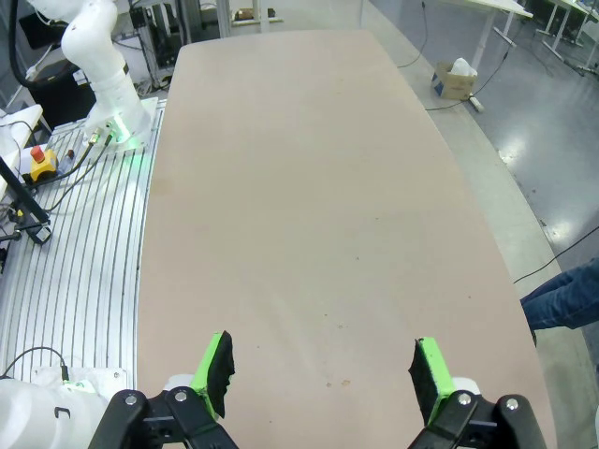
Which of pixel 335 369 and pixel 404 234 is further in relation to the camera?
pixel 404 234

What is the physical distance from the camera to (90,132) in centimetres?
80.9

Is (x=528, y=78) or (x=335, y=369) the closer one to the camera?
(x=335, y=369)

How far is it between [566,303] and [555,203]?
121.9cm

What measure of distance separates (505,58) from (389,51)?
55.96 inches

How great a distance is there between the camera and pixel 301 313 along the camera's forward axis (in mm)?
467

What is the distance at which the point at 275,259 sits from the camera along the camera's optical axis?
51.3 cm

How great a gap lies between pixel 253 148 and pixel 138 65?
89.24 inches

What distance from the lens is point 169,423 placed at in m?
0.078

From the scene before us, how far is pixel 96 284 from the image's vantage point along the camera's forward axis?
2.079 feet

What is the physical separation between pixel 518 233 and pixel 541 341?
2.084 feet

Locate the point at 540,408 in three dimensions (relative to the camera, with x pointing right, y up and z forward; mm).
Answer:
(369, -268, 370)

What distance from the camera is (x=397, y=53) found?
2.643 meters

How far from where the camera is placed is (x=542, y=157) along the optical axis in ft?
6.426

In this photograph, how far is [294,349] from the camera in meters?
0.439

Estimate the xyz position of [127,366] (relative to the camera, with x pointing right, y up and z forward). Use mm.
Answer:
(-327, -250, 544)

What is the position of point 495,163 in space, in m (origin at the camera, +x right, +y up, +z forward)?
(1.280, 0.464, 1.913)

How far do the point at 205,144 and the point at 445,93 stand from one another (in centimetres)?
228.1

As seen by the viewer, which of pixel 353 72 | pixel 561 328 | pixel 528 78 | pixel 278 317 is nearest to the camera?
pixel 278 317

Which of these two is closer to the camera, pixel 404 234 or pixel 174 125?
pixel 404 234

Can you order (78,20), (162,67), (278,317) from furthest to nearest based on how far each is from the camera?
(162,67) > (78,20) > (278,317)

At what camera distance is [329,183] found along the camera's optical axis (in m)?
0.592

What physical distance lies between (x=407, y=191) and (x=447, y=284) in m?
0.189
